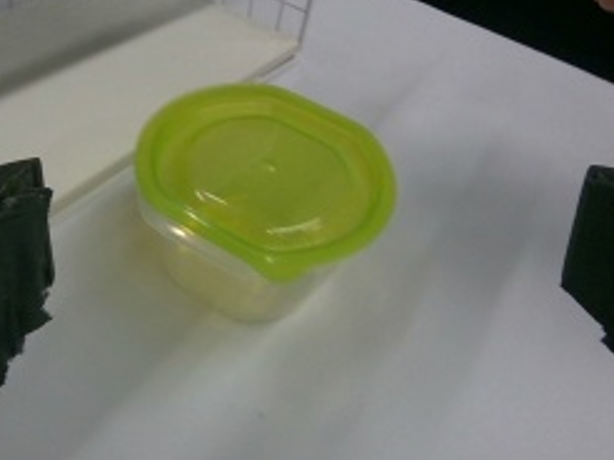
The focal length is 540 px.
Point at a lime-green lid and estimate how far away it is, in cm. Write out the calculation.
Position in the image: (265, 173)
Edges: (158, 114), (376, 236)
Apparent span = √((376 − 158)² + (236 − 114)²) = 250 px
True span ≈ 10.0 cm
Depth = focal length × true span / apparent span = 540 × 10.0 / 250 = 21.6 cm
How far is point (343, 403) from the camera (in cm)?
21.4
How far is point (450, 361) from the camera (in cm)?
23.7
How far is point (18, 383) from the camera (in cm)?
19.7
